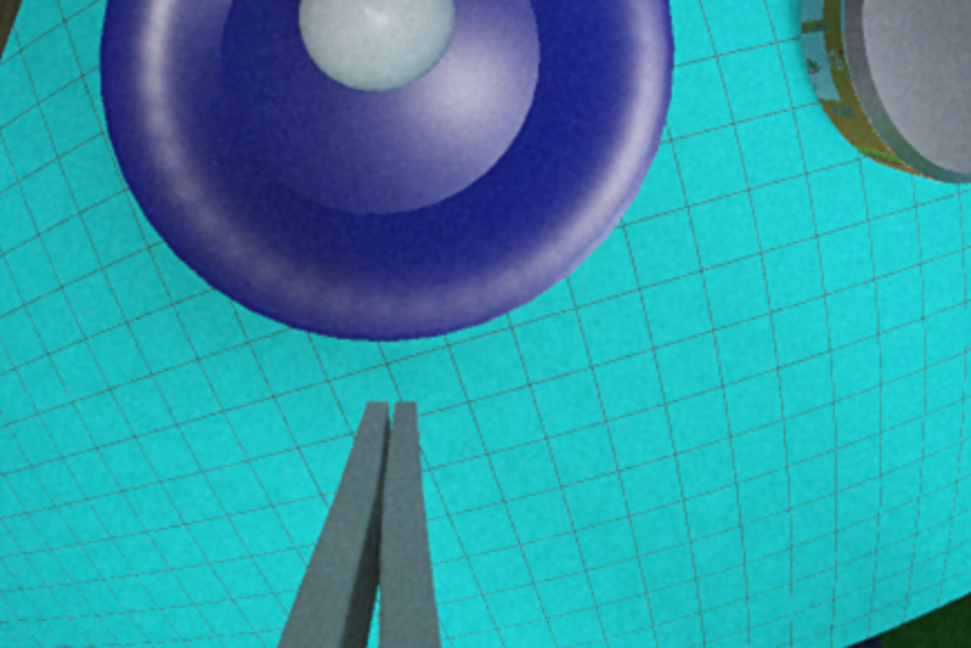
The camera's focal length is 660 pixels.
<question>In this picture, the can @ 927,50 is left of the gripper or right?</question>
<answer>Right.</answer>
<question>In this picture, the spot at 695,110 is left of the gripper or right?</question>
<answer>Right.</answer>
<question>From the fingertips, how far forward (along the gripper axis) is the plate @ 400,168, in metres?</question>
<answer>0.090 m.</answer>
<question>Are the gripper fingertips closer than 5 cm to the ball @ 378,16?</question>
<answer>No.</answer>
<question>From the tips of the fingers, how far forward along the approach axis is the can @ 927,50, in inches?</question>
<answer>2.2 in.</answer>
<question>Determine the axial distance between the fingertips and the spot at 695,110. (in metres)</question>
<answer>0.092 m.</answer>
